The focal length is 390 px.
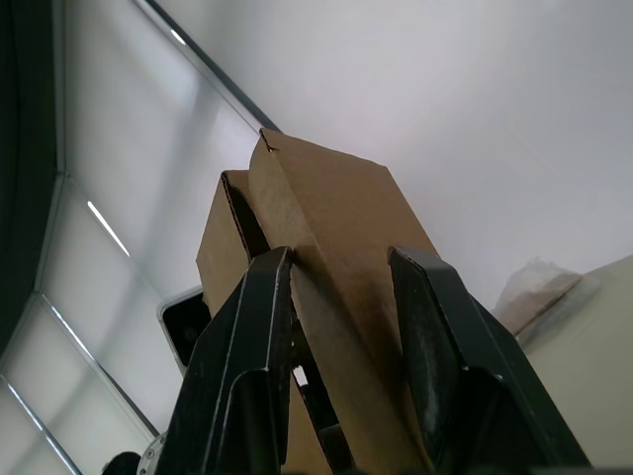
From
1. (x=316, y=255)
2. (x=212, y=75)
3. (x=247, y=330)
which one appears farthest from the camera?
(x=212, y=75)

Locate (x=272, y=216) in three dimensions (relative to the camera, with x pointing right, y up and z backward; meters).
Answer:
(-0.013, 0.006, -0.114)

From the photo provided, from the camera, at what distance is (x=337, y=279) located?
9.4 centimetres

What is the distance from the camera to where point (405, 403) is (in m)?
0.081

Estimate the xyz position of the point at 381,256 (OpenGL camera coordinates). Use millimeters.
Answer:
(18, -6, -110)

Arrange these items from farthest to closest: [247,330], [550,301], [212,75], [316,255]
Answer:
[212,75] > [550,301] > [316,255] > [247,330]

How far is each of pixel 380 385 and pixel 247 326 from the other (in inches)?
1.35

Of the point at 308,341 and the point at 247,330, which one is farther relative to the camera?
the point at 308,341

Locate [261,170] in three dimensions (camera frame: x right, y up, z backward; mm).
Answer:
(-17, 19, -117)

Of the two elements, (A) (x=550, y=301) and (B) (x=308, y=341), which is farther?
(A) (x=550, y=301)

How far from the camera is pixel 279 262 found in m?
0.084

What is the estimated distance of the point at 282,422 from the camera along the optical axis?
64 millimetres

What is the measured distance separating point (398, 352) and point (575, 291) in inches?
20.43

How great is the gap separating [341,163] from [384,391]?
3.06 inches

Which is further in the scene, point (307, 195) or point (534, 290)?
point (534, 290)

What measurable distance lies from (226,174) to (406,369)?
3.26 inches

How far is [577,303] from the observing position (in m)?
0.489

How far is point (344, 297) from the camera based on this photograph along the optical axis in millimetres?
92

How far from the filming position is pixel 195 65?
101.5 centimetres

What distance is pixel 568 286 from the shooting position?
509mm

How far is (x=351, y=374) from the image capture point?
0.090 meters
